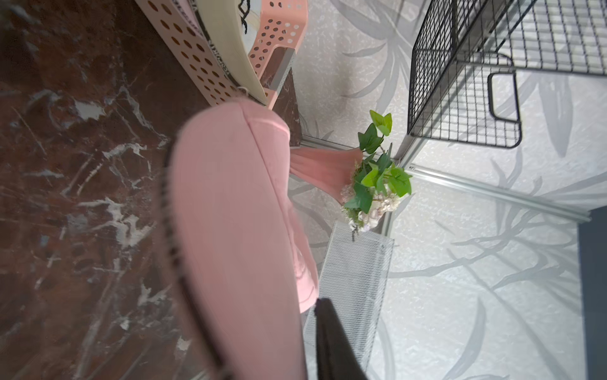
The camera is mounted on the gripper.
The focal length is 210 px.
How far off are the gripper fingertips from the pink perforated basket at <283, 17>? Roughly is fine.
My estimate: 411 mm.

